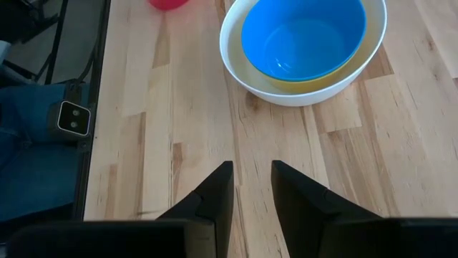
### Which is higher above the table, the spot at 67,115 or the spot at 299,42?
spot at 67,115

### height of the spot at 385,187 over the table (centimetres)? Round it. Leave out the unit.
0

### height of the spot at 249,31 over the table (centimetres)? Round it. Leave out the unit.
5

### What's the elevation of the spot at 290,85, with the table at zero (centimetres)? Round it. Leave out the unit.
5

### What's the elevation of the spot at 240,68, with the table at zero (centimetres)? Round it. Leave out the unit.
5

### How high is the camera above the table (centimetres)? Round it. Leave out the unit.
25

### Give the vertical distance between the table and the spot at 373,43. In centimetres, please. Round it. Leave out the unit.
6

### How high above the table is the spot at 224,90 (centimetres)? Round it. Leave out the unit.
0

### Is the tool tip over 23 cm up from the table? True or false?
false

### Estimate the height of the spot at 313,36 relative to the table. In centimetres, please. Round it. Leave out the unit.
2

